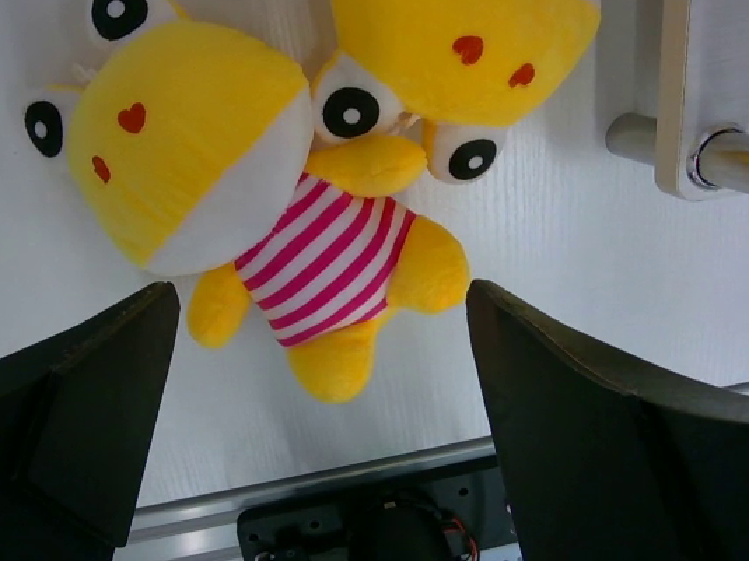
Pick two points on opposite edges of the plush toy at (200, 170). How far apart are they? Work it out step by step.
Physical size ≈ 15.9 cm
Endpoints: (83, 89), (399, 307)
Size in the image = √((399 - 83)² + (307 - 89)²) = 384 px
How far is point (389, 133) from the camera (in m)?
0.244
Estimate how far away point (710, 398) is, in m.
0.072
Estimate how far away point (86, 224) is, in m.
0.287
